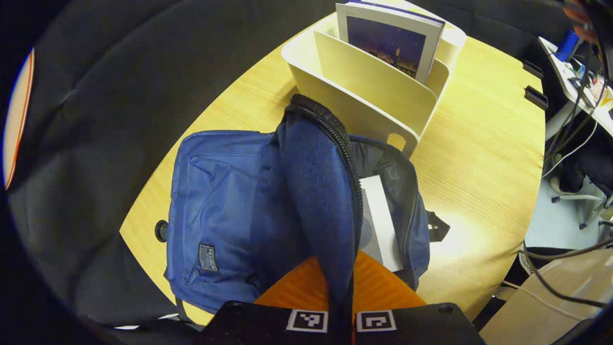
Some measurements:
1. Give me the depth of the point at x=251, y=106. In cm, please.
I'd say 46.7 cm.
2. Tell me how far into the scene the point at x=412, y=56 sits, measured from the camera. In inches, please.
10.3 in, roughly.
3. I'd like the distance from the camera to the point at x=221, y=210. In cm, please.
Around 32.8 cm.
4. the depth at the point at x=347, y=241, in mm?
The point at x=347, y=241 sits about 108 mm away.
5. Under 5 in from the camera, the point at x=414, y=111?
Nope
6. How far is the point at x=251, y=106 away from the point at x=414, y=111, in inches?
~13.4 in
